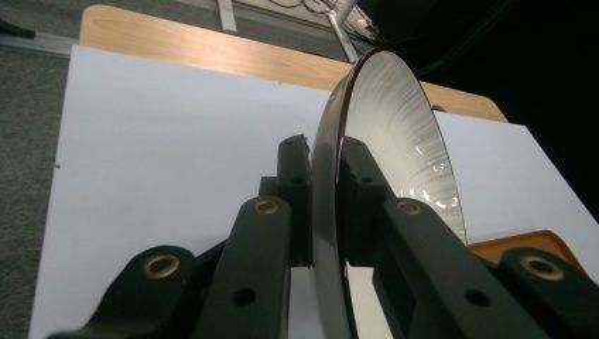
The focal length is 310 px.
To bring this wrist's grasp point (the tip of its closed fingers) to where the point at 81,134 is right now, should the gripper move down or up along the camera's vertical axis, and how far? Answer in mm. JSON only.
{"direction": "up", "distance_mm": 22}

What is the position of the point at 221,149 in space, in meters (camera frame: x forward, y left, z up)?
(0.276, 0.071, 0.019)

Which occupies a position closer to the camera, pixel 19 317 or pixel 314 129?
pixel 314 129

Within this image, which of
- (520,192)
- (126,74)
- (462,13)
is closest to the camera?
(126,74)

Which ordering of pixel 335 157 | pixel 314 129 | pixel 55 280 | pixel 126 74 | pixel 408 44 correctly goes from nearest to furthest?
pixel 335 157 → pixel 55 280 → pixel 126 74 → pixel 314 129 → pixel 408 44

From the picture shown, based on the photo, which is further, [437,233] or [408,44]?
[408,44]

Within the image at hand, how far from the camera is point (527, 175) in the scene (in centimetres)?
53.2

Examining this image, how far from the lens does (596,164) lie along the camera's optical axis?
1016 millimetres

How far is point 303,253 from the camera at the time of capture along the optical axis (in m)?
0.09

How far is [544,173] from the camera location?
1.883 ft

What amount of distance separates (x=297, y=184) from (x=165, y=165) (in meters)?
0.19

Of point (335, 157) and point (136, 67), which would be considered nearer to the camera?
point (335, 157)

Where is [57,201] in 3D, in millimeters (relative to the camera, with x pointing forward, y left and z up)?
(201, 161, -21)

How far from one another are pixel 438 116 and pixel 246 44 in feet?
1.04

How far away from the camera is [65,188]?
0.21 meters

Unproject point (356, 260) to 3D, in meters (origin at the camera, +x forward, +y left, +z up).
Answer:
(0.090, -0.017, -0.027)

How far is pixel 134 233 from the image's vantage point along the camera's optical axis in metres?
0.21

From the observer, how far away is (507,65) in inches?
49.74

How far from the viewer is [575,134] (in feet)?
3.51

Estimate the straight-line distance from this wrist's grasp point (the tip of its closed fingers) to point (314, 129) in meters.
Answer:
0.24

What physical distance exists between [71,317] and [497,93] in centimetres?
154.7

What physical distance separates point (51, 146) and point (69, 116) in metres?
0.80

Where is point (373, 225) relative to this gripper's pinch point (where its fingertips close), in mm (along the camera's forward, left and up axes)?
(-22, -16, -20)

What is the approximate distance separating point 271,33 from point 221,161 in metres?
1.54

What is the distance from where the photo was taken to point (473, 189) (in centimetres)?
42.3

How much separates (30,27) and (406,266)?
1435mm

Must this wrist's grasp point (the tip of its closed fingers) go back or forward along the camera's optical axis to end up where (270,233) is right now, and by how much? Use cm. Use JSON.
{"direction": "back", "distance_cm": 4.1}
